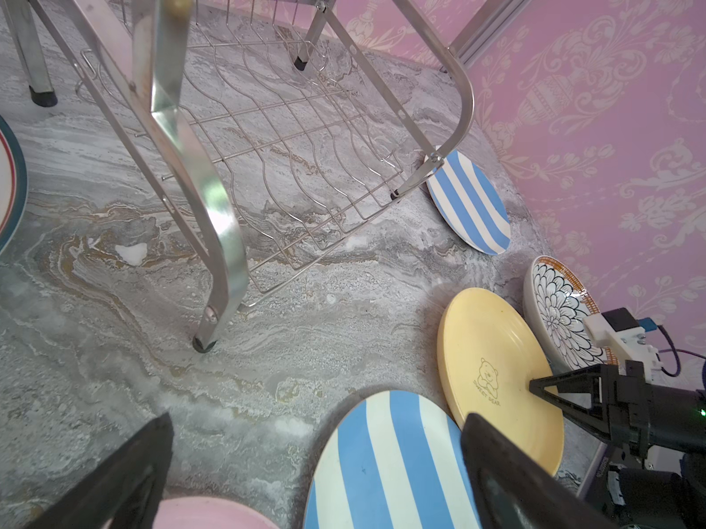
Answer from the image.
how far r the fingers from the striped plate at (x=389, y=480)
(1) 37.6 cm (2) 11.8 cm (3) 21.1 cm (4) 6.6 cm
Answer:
(3)
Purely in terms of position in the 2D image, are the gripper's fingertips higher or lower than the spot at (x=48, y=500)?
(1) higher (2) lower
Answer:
(1)
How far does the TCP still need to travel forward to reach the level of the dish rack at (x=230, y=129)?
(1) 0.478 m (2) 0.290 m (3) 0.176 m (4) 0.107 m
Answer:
(2)
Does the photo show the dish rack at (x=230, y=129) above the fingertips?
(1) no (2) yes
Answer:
(2)
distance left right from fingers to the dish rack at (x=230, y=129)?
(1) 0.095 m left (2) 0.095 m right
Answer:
(1)
